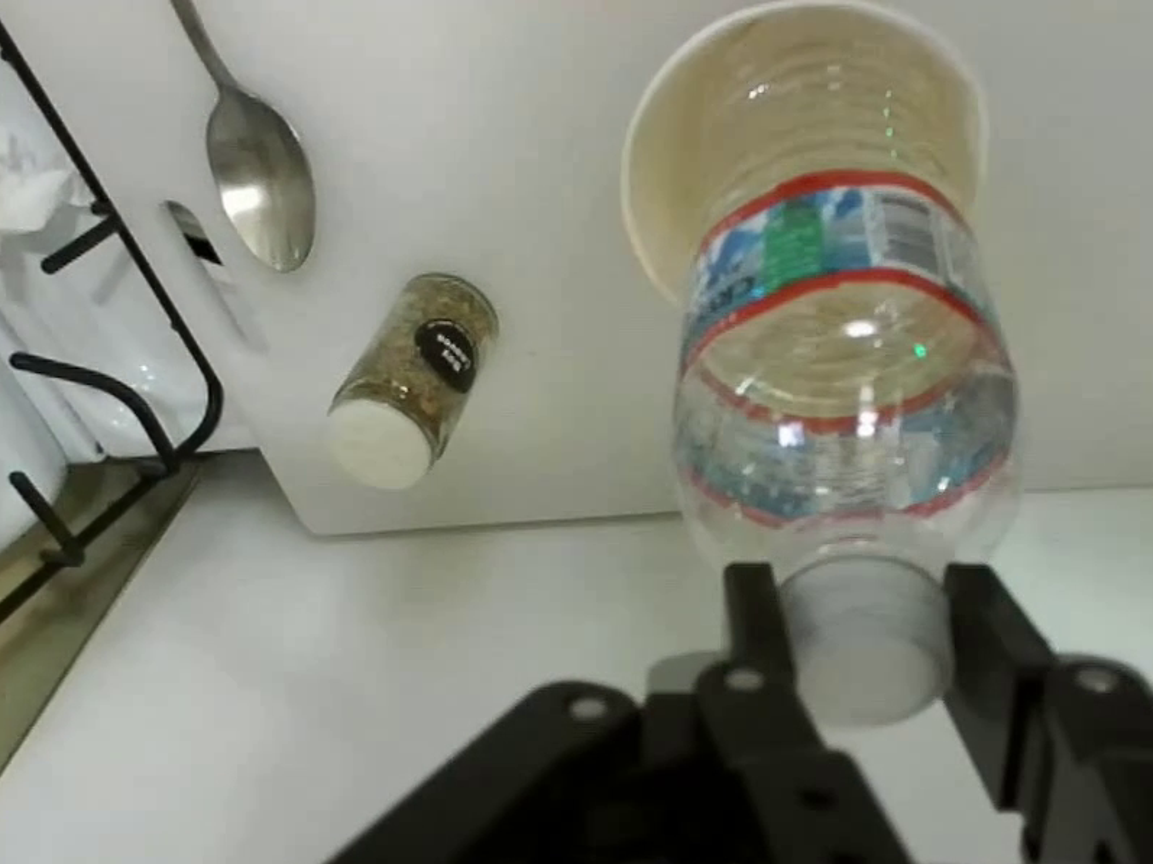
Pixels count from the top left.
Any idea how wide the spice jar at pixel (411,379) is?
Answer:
4.0cm.
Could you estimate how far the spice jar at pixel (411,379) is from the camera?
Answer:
38.1cm.
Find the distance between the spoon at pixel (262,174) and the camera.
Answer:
39.5cm.
